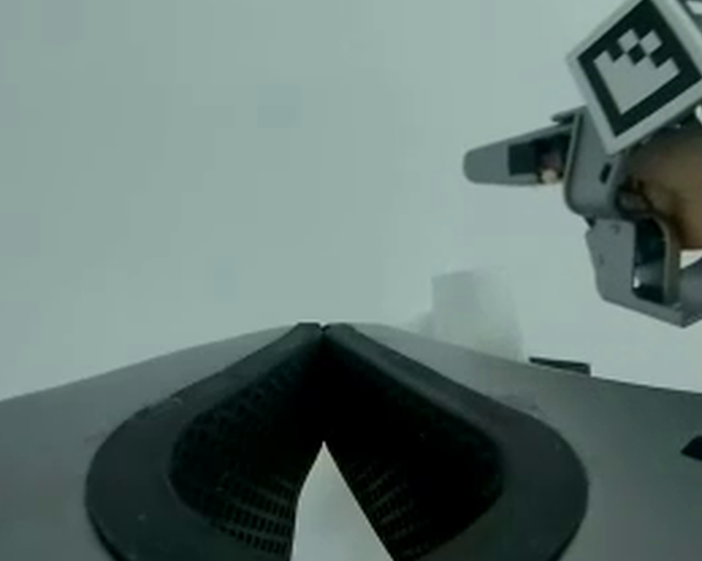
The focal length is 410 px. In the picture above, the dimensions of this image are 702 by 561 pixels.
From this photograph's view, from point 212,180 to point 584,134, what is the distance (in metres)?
0.357

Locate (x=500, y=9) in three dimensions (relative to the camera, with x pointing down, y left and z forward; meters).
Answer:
(-0.393, -0.243, 0.515)

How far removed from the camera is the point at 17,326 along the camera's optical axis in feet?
1.202

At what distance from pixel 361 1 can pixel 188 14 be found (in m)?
0.245

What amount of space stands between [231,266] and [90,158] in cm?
20.4

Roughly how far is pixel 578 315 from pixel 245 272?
0.391 meters

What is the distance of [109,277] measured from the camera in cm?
39.0

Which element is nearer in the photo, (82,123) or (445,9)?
(82,123)

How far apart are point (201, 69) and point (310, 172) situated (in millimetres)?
189

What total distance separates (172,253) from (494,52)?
1.631ft

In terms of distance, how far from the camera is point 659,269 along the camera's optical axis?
201mm

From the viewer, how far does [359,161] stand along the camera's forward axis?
451 millimetres

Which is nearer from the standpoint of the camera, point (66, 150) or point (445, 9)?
point (66, 150)

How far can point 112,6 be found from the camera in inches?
15.96

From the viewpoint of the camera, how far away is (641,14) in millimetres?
137

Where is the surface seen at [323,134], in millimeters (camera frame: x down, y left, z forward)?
(-165, 30, 446)

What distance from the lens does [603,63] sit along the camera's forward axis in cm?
16.1

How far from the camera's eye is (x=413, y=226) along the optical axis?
0.457 meters

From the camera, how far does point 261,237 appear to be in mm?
425

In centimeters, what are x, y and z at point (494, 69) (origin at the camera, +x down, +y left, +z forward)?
(-27.6, -20.7, 49.9)
